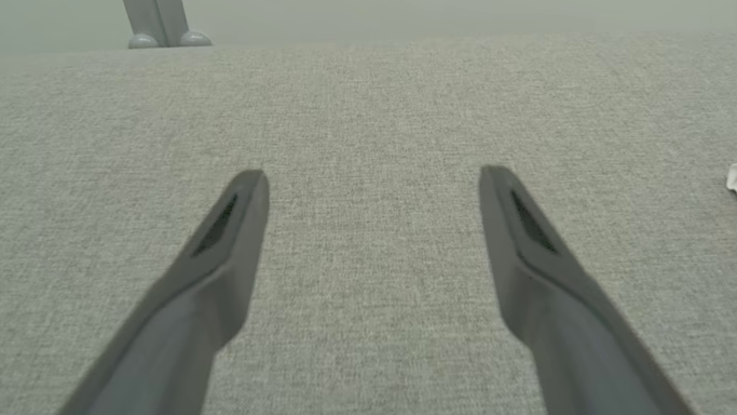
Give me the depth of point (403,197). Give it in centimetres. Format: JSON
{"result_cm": 22.8}
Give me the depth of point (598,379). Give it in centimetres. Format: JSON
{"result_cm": 7.0}
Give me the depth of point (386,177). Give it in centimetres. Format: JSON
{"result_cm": 23.7}
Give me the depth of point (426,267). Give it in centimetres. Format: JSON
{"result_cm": 20.1}
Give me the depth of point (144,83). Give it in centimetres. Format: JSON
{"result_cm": 30.9}
